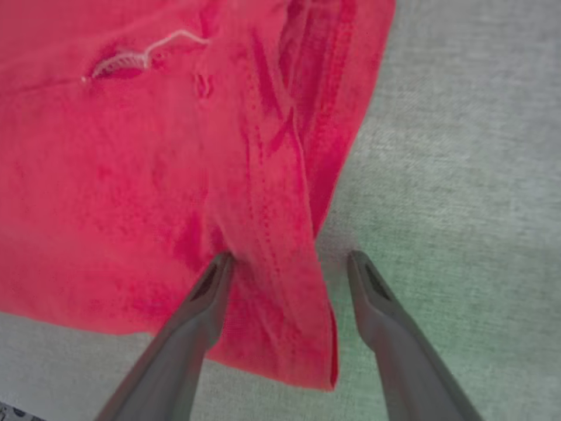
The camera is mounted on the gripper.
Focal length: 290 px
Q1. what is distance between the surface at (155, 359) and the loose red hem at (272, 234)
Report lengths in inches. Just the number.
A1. 1.7

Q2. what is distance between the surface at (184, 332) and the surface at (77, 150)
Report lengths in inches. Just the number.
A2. 3.2

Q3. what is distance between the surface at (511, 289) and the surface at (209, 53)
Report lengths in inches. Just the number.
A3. 4.9

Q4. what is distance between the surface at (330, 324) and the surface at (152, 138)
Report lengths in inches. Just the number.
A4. 3.5

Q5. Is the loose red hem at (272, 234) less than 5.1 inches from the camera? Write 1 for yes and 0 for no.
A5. 1

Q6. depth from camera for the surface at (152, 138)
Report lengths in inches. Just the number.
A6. 4.0

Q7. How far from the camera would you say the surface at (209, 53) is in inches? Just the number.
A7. 3.5

